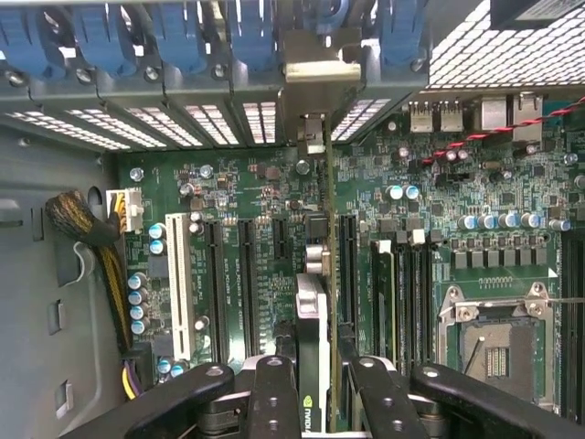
The z-distance from the camera to the green motherboard near (246, 183) is 0.220 m.
The picture puts the point at (259, 197) at a depth of 0.221 m.
In this image, the depth of the point at (37, 382) is roughly 0.147 m.
The segment joining the point at (281, 241) and the point at (37, 382) has a length of 0.131 m.
When the point at (446, 76) and the point at (417, 165) are compared by camera distance, the farther is the point at (417, 165).
